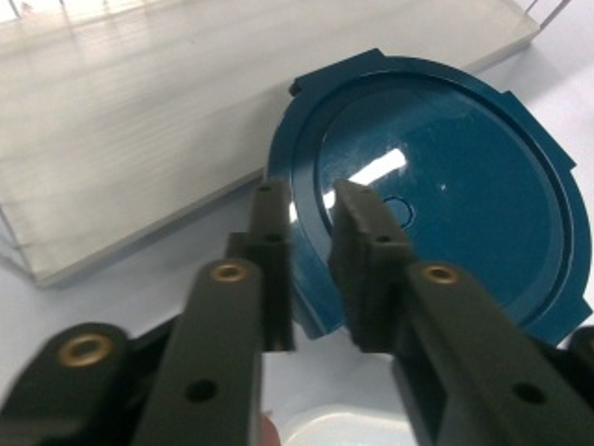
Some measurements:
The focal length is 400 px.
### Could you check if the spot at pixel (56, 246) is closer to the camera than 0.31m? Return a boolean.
True

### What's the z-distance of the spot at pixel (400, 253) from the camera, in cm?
8.1cm

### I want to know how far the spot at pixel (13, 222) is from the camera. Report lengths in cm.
18.5cm

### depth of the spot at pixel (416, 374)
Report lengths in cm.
7.2cm

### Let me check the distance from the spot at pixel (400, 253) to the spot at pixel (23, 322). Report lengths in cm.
18.2cm

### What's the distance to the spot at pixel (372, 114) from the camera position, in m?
0.183m

